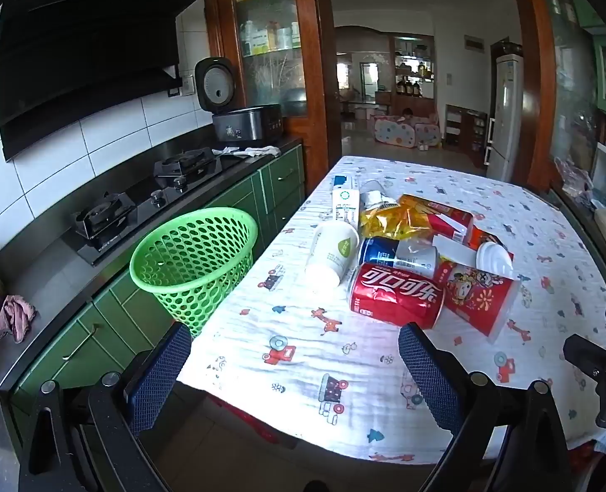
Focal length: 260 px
Tell me if the patterned tablecloth at 293,358 is beyond 20 inches from the camera. True or false?
False.
Tell me if the red cola can at 395,295 is beyond 23 inches from the camera. True or false?
False.
Tell me if the rice cooker at 243,116 is beyond 25 inches from the camera. True or false?
True.
Tell me if the gas stove at 143,199 is beyond 19 inches from the camera. True or false?
True.
Tell me if the milk carton at 345,205 is beyond 30 inches from the camera. True or false?
False.
Tell me if the red printed plastic cup at 479,297 is beyond 5 inches from the camera. True or false?
True.
Depth of the white paper cup at 330,249 from the viewer?
13.7 inches.
